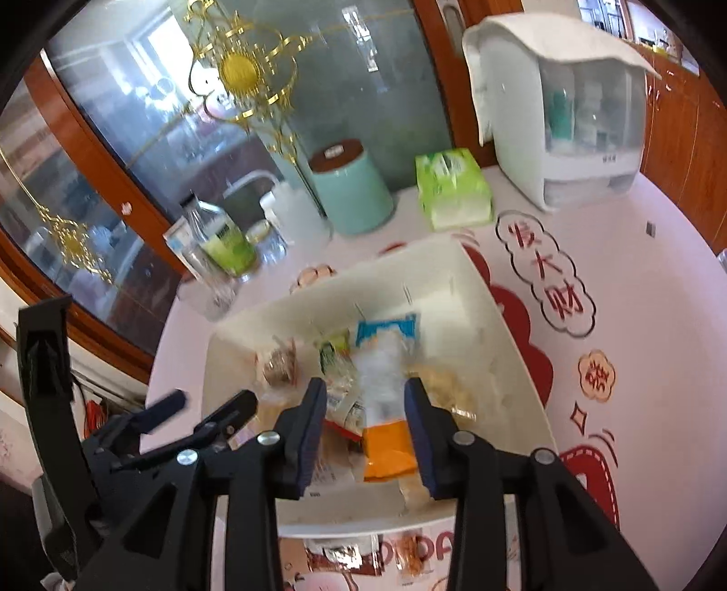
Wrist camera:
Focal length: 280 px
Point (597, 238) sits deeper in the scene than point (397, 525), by fourteen centimetres.
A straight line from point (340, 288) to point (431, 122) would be thirty-seven centimetres long.
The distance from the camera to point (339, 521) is twenty-three centimetres.
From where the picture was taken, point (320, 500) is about twenty-four centimetres away.
